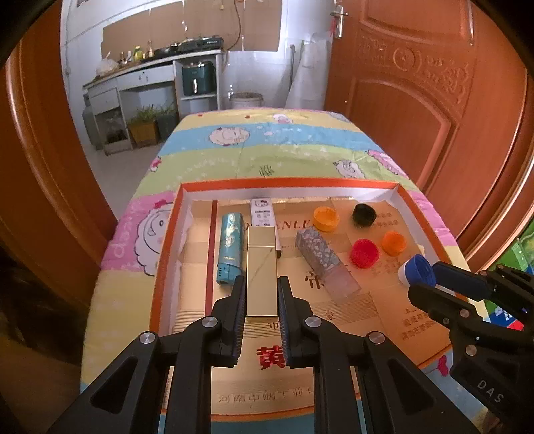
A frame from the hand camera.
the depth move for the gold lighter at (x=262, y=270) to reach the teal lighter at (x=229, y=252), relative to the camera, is farther
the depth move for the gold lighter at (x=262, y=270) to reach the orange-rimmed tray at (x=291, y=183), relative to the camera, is farther
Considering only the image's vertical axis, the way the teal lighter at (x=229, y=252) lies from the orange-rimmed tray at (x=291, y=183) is down.
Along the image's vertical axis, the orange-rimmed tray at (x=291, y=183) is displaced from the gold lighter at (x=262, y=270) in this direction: up.
